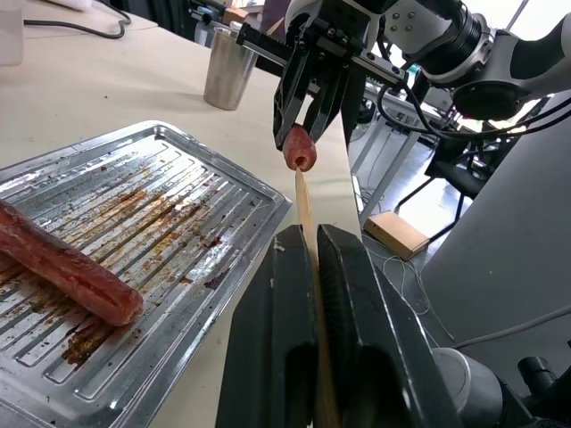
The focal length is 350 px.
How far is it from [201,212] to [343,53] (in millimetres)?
143

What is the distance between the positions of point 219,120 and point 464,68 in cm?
26.5

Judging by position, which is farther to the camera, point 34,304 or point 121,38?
point 121,38

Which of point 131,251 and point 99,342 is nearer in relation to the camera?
point 99,342

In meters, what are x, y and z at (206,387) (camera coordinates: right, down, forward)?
(-0.031, 0.074, 0.154)

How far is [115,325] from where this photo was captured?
0.528 ft

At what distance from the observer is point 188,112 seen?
41.1cm

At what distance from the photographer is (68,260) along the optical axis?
0.165 metres

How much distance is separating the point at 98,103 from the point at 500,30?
0.383 m

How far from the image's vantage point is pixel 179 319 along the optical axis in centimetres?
17.3

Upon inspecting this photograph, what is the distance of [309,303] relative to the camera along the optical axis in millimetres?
63

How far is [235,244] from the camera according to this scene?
0.780ft

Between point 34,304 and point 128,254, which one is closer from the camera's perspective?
point 34,304

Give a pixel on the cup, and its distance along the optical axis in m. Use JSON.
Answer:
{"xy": [229, 69], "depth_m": 0.437}

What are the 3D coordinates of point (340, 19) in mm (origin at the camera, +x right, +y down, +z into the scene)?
(38, -122, 210)

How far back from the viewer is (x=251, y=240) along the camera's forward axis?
0.247m

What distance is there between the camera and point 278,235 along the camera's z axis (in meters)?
0.085

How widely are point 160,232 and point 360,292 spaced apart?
18.1cm
